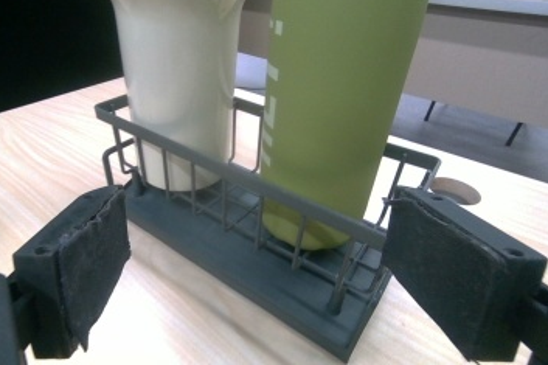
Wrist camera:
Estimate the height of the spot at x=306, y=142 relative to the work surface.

5.0 inches

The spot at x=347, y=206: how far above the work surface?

3.5 inches

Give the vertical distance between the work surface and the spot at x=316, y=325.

0.6 inches

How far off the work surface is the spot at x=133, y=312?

0.0 inches

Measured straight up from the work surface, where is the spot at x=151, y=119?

4.3 inches

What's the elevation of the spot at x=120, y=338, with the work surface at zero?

0.0 inches

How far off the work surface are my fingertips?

5.5 inches

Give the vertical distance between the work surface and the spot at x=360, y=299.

0.9 inches

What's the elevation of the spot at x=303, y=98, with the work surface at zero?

5.9 inches

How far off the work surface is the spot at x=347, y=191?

4.0 inches

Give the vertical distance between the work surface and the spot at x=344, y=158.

4.8 inches

